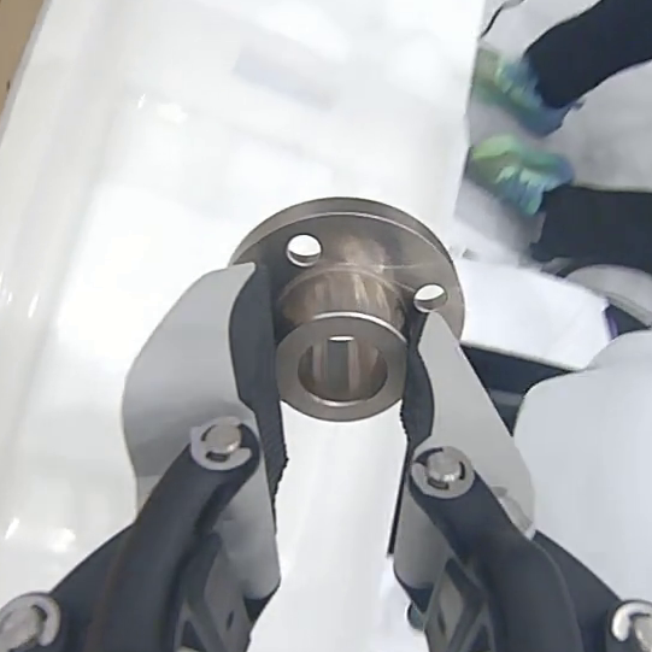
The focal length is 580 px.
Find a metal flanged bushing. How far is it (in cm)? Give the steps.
Position in the image: (352, 269)
Opposite edges: (321, 200), (392, 402)
Size in the image = sqrt((392 - 321)^2 + (402 - 200)^2) = 214 px
Physical size: about 4.8 cm
Distance from the camera = focal length * physical size / size in the image = 580 * 4.8 / 214 = 13.0 cm
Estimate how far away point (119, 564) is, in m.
0.07
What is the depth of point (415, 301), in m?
0.12
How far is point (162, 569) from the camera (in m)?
0.07
